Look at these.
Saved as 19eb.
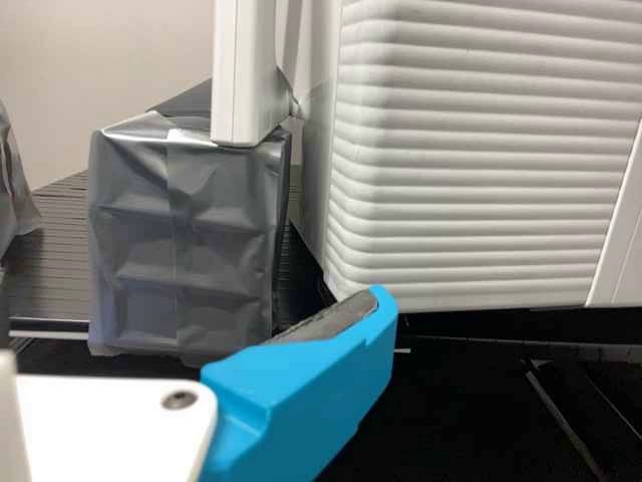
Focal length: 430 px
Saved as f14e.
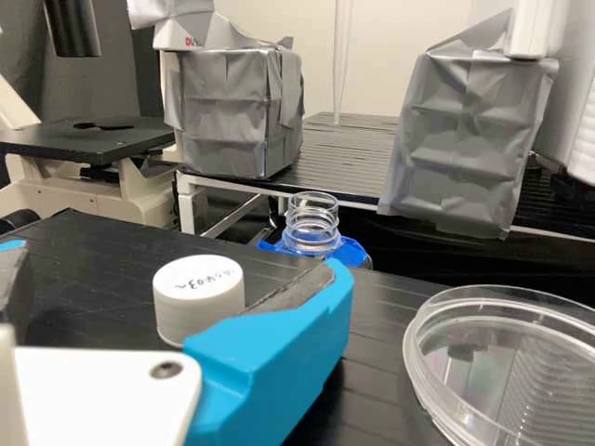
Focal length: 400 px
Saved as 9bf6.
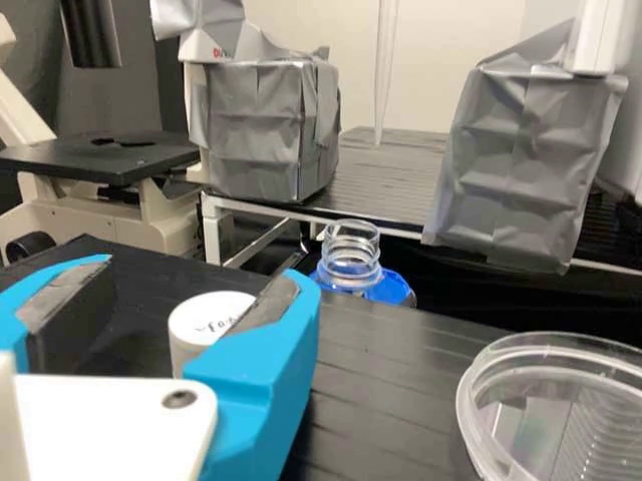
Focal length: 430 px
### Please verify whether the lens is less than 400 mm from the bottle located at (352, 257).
Yes.

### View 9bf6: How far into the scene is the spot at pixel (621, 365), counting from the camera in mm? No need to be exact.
Roughly 177 mm.

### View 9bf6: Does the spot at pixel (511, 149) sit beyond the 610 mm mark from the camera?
No.

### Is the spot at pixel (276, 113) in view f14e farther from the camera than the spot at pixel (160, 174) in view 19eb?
Yes.

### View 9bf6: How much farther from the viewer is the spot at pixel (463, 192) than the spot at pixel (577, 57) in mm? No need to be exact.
Roughly 54 mm.

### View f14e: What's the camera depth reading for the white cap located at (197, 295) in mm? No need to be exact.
Roughly 163 mm.

